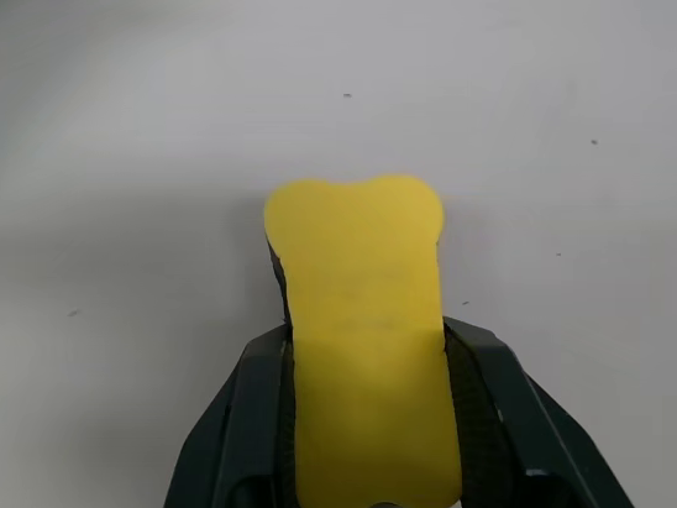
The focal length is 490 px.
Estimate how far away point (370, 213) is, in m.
0.098
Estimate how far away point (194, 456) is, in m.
0.064
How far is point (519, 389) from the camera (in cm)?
6.9
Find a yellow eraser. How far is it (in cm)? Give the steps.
Position in the image: (367, 309)
Edge pixels: (351, 183), (373, 504)
Size in pixels = √((373 - 351)² + (504 - 183)²) = 322 px
Real size ≈ 6.1 cm
Distance = focal length × real size / size in pixels = 490 × 6.1 / 322 = 9.3 cm
